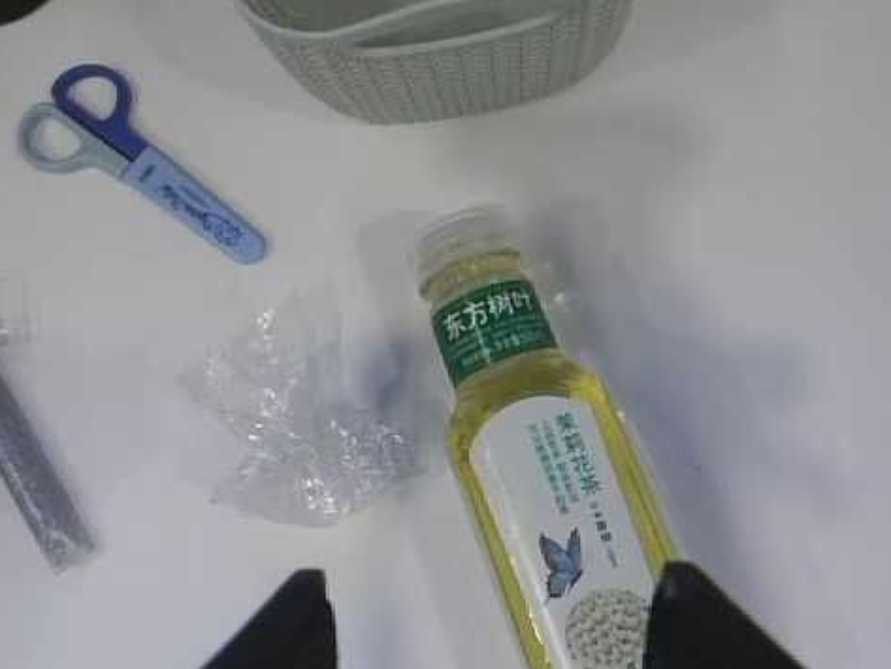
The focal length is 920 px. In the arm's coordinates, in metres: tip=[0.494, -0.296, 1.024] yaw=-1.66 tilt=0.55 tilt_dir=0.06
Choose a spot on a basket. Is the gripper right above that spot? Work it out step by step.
Basket: at (436, 38)
Where the gripper would land: (524, 541)
Gap right in the picture ≈ -0.027 m
Gap up in the picture ≈ 0.166 m
Picture right, in the arm's axes = (cos(yaw), sin(yaw)) = (cos(-1.66), sin(-1.66)) = (-0.089, -0.996)
Picture up, in the arm's axes = (-sin(yaw), cos(yaw)) = (0.996, -0.089)
Move = gap right × picture right + gap up × picture up = -0.027 × (-0.089, -0.996) + 0.166 × (0.996, -0.089) = (0.168, 0.012) m
Goal = tip + move = (0.494, -0.296) + (0.168, 0.012) = (0.662, -0.284) m
Distance to move = √(0.168² + 0.012²) = 0.168 m
Lined up (within 0.02 m)? 0.168 ≥ 0.02, so no
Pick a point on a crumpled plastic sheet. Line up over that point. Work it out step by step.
Crumpled plastic sheet: at (292, 424)
Where the gripper would land: (524, 541)
Gap right in the picture ≈ -0.094 m
Gap up in the picture ≈ 0.045 m
Picture right, in the arm's axes = (cos(yaw), sin(yaw)) = (cos(-1.66), sin(-1.66)) = (-0.089, -0.996)
Picture up, in the arm's axes = (-sin(yaw), cos(yaw)) = (0.996, -0.089)
Move = gap right × picture right + gap up × picture up = -0.094 × (-0.089, -0.996) + 0.045 × (0.996, -0.089) = (0.053, 0.090) m
Goal = tip + move = (0.494, -0.296) + (0.053, 0.090) = (0.547, -0.206) m
Distance to move = √(0.053² + 0.090²) = 0.104 m
Lined up before the move (within 0.02 m)? 0.104 ≥ 0.02, so no
